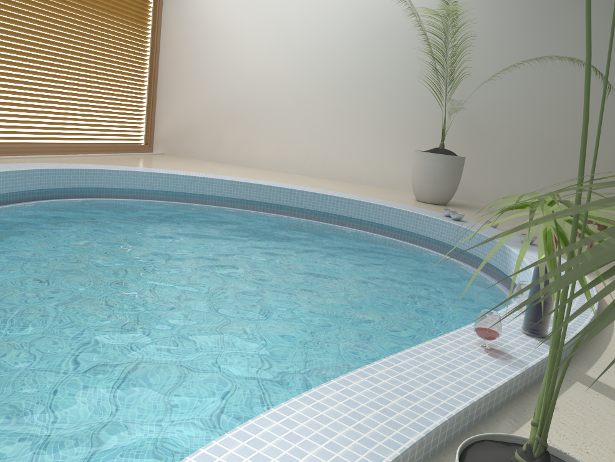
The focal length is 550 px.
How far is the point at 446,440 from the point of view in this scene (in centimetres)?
155

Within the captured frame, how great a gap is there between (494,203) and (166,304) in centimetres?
599

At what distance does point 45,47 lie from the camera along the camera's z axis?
724cm

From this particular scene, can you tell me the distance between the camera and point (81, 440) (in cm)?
179

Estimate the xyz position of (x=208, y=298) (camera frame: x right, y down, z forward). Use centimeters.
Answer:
(-59, 40, 329)

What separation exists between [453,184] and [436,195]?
24 centimetres

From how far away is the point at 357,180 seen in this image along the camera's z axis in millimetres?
8485

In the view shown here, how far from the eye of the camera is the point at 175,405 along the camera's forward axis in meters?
2.07

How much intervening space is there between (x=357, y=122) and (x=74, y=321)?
631cm

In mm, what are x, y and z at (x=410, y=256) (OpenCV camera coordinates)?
(949, 238, 5091)

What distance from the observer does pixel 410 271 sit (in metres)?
4.55

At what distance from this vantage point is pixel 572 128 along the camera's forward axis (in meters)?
7.47

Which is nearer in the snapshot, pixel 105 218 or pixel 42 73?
pixel 105 218

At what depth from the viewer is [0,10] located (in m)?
6.44

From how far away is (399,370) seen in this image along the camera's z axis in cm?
181

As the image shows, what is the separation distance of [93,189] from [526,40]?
588cm

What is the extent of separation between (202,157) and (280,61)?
2048mm

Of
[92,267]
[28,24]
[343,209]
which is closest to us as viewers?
[92,267]

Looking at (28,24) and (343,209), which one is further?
(28,24)

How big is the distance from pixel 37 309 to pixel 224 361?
3.51 ft

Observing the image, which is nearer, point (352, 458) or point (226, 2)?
point (352, 458)

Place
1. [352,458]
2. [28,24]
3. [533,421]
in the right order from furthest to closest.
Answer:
[28,24]
[352,458]
[533,421]

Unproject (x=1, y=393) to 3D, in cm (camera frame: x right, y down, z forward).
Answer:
(-111, 59, 200)
